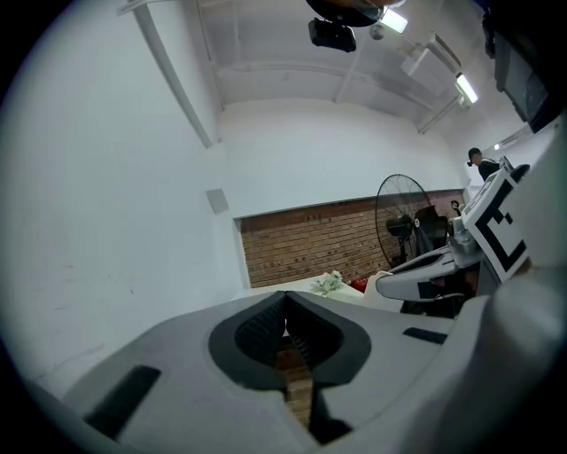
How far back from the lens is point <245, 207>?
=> Approximately 4.0 ft
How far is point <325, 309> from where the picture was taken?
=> Approximately 0.2 ft
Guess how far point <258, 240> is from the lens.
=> Approximately 4.4 ft
